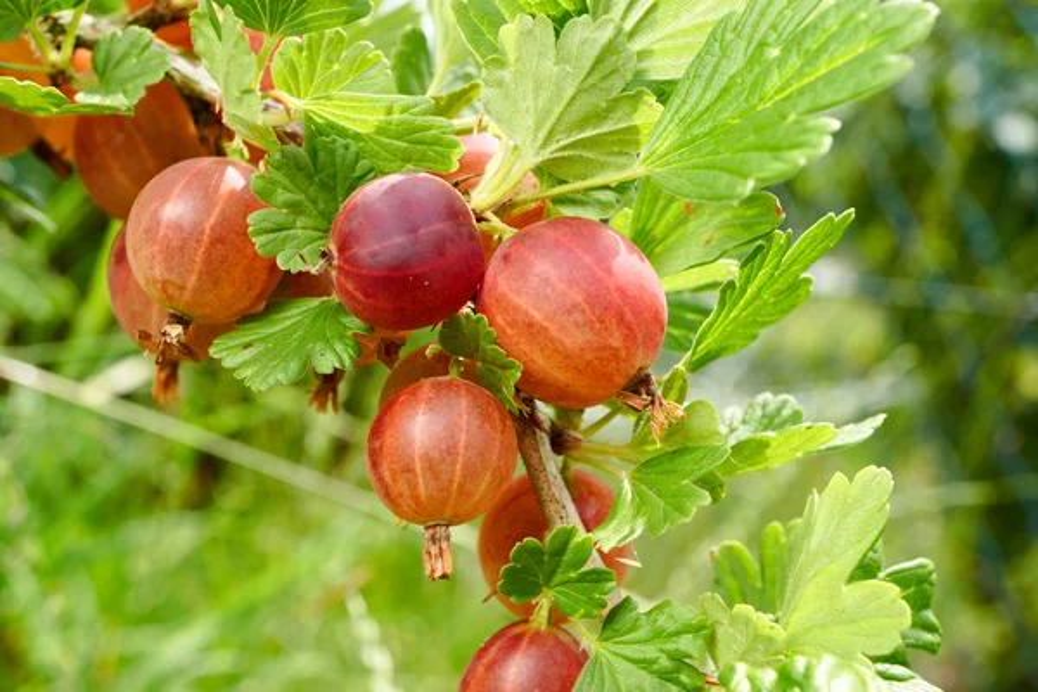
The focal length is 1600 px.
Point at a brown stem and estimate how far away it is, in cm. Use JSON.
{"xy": [551, 485], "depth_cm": 23.0}
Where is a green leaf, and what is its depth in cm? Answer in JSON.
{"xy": [831, 570], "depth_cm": 21.8}
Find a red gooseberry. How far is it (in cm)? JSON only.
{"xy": [440, 459], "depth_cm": 21.7}
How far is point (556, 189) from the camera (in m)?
0.227
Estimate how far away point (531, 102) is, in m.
0.221
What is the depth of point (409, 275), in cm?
21.5
